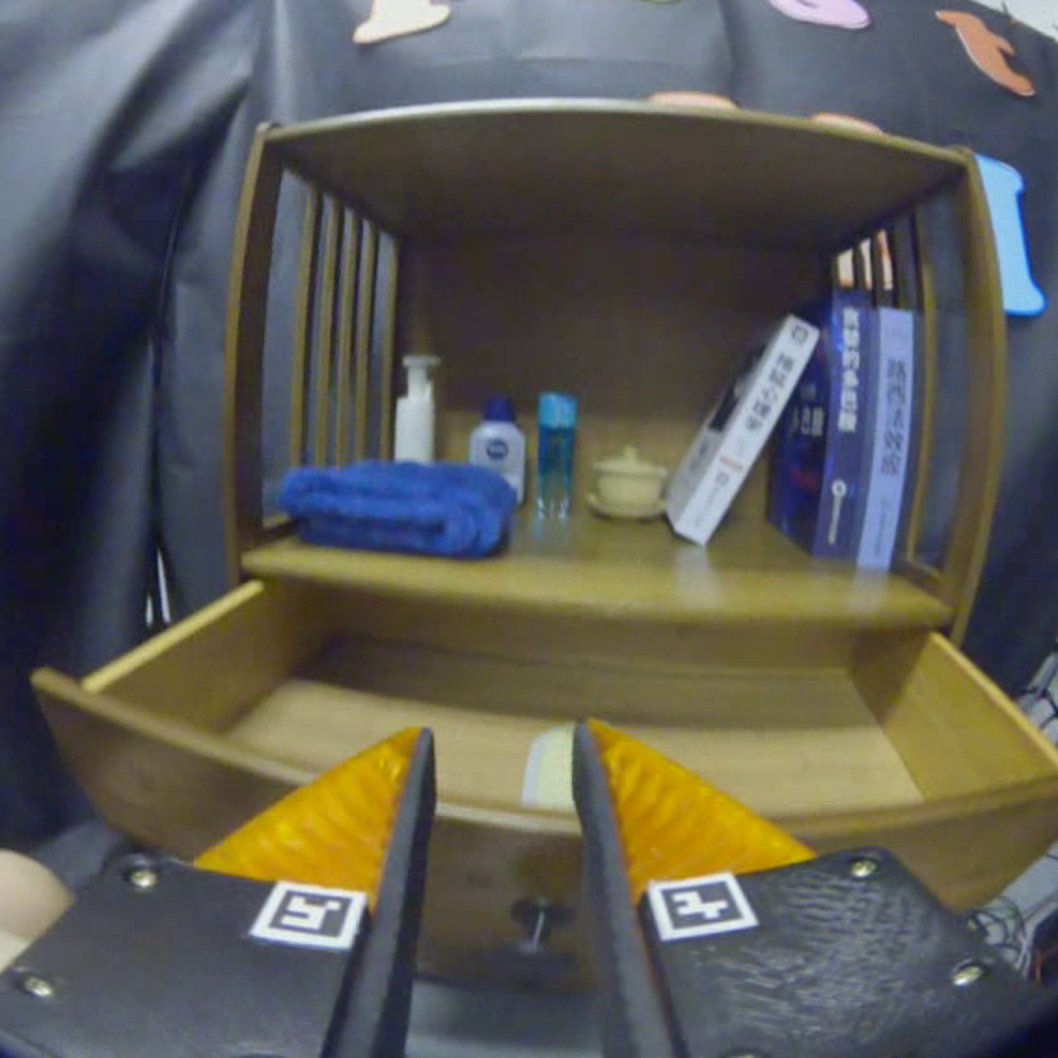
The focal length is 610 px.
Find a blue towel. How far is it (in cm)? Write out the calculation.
Pixel: (388, 507)
Edge pixels: (281, 502), (510, 512)
Size in pixels = sqrt((510 - 281)**2 + (512 - 502)**2) = 229 px
Physical size ~ 17.9 cm
Distance from the camera = focal length * physical size / size in pixels = 610 * 17.9 / 229 = 47.7 cm
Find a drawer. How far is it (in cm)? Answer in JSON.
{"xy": [842, 727], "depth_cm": 38.8}
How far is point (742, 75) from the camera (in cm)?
61.4
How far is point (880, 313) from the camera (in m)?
0.422
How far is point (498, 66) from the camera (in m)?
0.670
